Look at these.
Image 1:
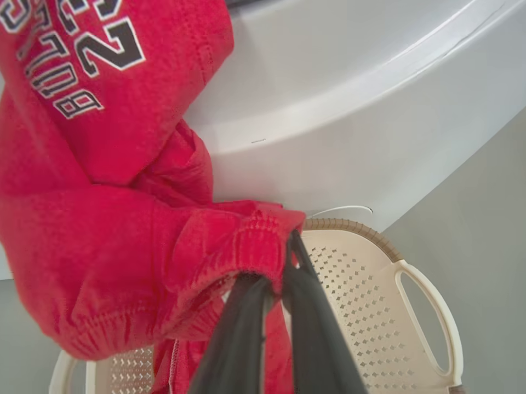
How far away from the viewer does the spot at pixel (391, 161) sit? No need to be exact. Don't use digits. two hundred thirty-four millimetres
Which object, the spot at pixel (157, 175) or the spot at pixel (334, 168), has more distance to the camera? the spot at pixel (334, 168)
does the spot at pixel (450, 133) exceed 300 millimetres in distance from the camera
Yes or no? no
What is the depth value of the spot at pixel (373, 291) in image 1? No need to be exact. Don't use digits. two hundred seventy-seven millimetres
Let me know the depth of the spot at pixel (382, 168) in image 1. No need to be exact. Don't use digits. two hundred forty-one millimetres
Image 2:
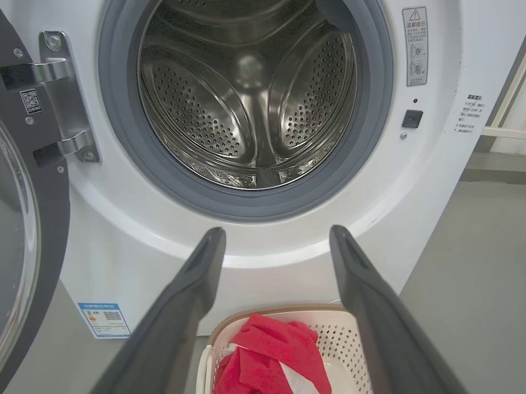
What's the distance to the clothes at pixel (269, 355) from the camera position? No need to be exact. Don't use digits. three hundred seventy-nine millimetres
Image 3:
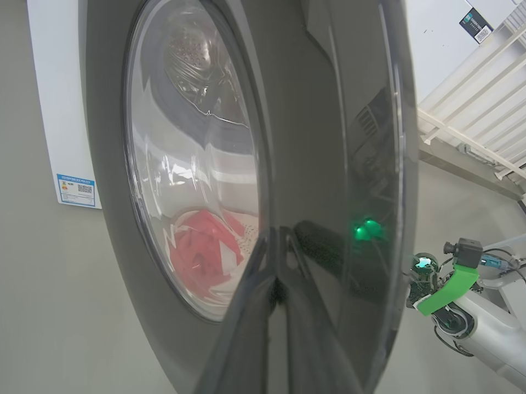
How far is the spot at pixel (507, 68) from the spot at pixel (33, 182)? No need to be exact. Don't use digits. two thousand one hundred forty-three millimetres
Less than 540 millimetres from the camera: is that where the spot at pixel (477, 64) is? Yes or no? no
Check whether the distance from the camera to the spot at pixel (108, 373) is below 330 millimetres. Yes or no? no
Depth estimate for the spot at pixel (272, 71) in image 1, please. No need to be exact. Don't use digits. one hundred sixty-one millimetres
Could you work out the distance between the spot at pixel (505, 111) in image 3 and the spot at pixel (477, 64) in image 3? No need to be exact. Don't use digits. four hundred sixty-two millimetres
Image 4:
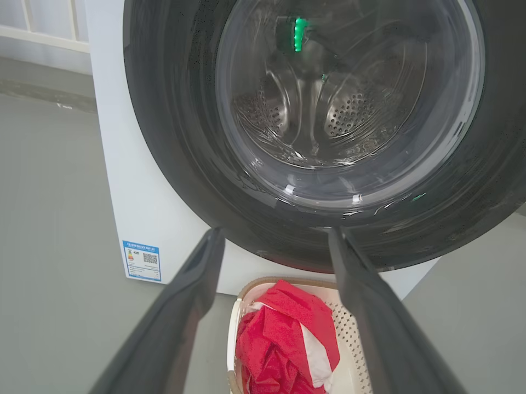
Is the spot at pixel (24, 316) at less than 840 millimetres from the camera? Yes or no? yes
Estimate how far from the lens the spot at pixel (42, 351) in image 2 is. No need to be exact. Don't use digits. five hundred thirty millimetres
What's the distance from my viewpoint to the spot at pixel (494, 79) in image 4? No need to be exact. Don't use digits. two hundred seventy-three millimetres
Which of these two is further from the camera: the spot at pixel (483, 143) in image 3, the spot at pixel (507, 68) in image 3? the spot at pixel (483, 143) in image 3
